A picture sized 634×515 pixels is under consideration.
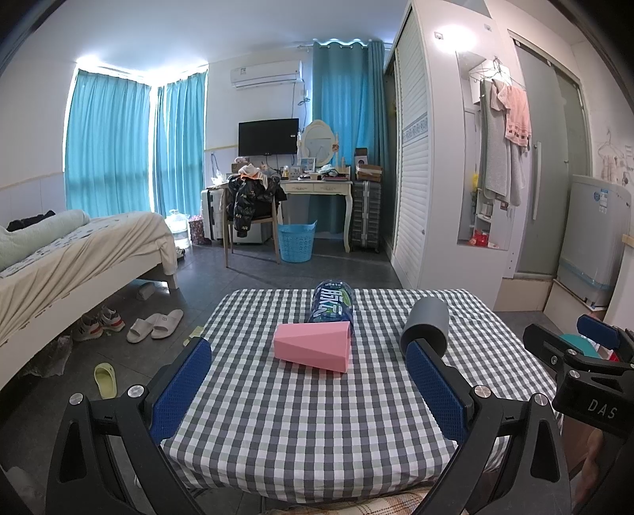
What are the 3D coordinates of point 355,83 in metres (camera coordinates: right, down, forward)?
(0.534, -2.144, 2.130)

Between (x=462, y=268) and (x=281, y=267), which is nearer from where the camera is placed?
(x=462, y=268)

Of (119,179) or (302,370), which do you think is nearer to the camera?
(302,370)

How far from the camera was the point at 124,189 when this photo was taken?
241.9cm

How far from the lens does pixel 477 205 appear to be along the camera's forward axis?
1.078 m

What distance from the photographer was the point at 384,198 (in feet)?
7.678

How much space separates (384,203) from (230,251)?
1659 mm

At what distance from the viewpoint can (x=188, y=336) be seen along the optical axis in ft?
3.719

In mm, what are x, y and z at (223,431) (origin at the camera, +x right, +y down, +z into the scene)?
(-92, 173, 212)

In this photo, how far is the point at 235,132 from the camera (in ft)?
8.370

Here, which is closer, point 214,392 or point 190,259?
point 214,392

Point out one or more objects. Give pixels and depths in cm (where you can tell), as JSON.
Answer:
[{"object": "bed", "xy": [79, 258]}, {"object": "pink faceted cup", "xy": [313, 346], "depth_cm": 29.0}, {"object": "blue plastic bottle", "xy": [332, 303], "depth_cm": 35.3}]

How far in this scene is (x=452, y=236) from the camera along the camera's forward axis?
114.5cm

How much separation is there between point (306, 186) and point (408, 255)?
47.76 inches

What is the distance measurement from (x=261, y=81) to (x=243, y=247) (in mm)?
2024

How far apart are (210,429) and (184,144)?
3.641 metres

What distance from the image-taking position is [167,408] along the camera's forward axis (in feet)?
0.208

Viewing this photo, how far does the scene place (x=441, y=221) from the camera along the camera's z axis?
1.129 meters
